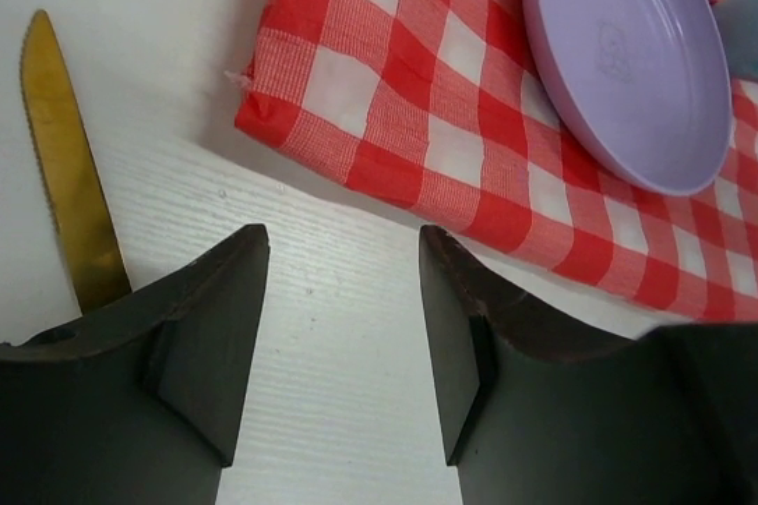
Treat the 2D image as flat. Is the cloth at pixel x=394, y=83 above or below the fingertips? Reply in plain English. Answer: The cloth at pixel x=394, y=83 appears above the fingertips in the 2D image.
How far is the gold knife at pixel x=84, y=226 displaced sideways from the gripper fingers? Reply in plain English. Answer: My estimate is 8 cm left.
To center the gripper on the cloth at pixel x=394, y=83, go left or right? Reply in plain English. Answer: Right, that's it.
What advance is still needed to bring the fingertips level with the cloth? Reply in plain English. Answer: 9 cm along the approach axis.
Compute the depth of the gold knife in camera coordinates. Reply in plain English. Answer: Depth: 17 cm.
